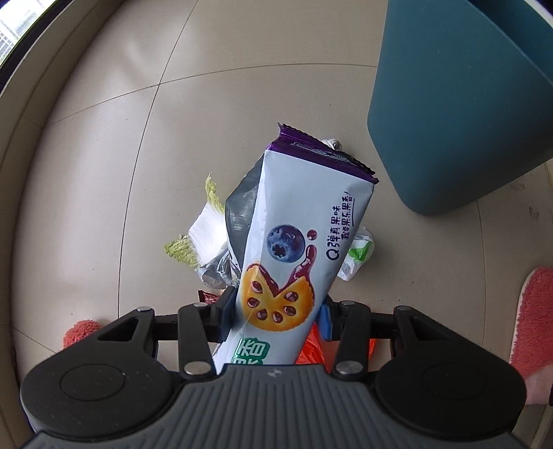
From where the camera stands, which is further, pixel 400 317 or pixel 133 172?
pixel 133 172

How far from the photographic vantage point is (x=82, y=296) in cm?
37.9

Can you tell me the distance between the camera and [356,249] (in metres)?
0.313

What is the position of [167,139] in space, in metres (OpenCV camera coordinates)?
(-0.196, -0.161, 0.420)

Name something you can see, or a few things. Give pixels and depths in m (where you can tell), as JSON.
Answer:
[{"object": "teal trash bin", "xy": [459, 103]}, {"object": "silver foil wrapper", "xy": [238, 214]}, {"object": "orange bag", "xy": [311, 349], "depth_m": 0.300}, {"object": "cabbage leaf", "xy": [204, 231]}, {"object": "white biscuit wrapper", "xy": [297, 227], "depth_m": 0.107}]

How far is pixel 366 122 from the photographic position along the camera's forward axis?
386 mm

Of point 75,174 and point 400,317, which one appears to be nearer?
point 400,317

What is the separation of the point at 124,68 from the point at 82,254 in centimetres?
47.6

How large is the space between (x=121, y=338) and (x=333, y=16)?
69.7 centimetres

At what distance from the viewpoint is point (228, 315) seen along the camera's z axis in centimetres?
11.1

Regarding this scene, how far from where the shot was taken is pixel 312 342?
0.302 m

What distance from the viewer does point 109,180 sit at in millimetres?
419

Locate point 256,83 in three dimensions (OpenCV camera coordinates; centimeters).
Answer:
(-3.6, -27.0, 42.5)

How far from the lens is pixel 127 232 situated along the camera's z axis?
1.291 ft

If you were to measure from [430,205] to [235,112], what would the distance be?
34.9 centimetres

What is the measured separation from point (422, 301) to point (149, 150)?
0.523 meters

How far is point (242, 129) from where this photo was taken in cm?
40.7
